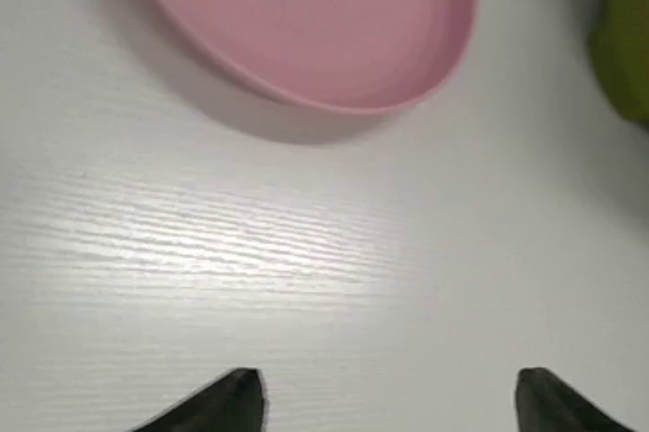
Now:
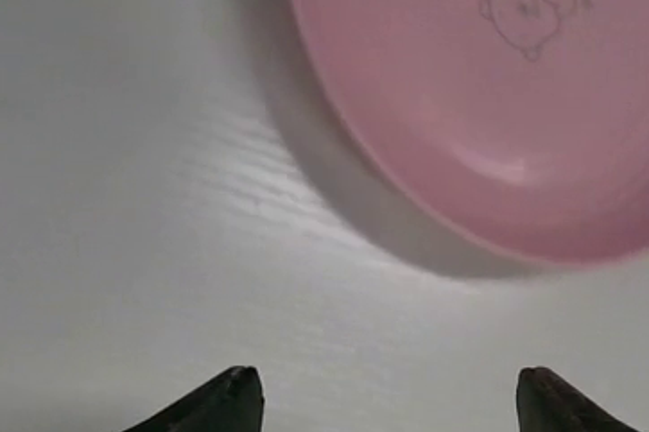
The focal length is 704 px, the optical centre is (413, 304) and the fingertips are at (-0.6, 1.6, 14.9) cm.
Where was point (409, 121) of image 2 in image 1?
[230, 35]
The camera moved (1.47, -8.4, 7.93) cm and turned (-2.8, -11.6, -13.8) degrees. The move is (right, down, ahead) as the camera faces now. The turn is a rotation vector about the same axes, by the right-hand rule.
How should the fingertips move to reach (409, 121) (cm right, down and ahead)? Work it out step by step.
Same point in image 1: (230, 35)
Lens distortion: small
Corrected for the turn = (230, 35) rotated by (2.8, 11.6, 13.8) degrees = (446, -18)
Disparity in y = -18 - 121 = -139 px
Pixels from centre = -18 - 304 = -322 px
Depth = (focal length · move down - pixels from centre · move ahead) / disparity = (704 · (-8.4) - (-322) · 7.93) / (-139) = (-5913.6 - (-2553.46)) / (-139) = -3360.14 / (-139) = 24.2 cm
Right of the camera = (x - centre x) · depth / focal length = (409 - 413) · 24.2 / 704 = -0.1 cm
Down from the camera = (y - centre y) · depth / focal length = (121 - 304) · 24.2 / 704 = -6.3 cm
Offset = (right, down, depth) - fingertips = (-0.1, -6.3, 24.2) - (-0.6, 1.6, 14.9) = (0.5, -7.9, 9.3) cm
Would closing now pinch that exact spot? no
